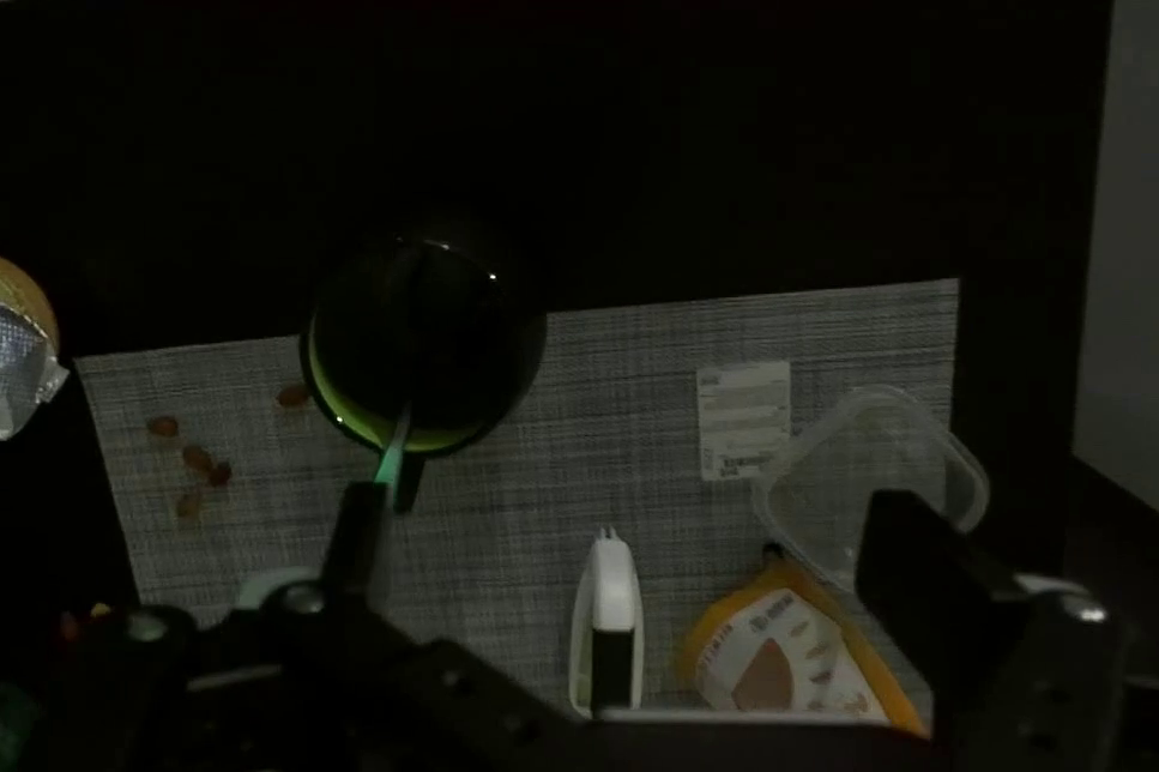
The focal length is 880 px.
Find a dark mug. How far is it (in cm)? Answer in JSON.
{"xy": [427, 324], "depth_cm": 35.1}
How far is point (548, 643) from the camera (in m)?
0.503
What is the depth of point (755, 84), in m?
0.394
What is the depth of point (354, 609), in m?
0.114
